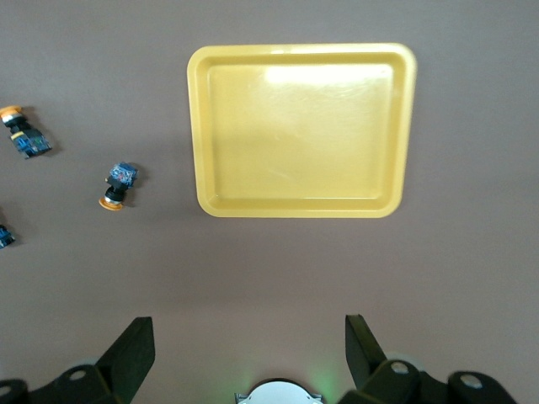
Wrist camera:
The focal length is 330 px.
Side to side, the width of the yellow tray at pixel (300,125) is about 333mm.
From the viewpoint of this photo, the yellow tray at pixel (300,125) is 521mm away.
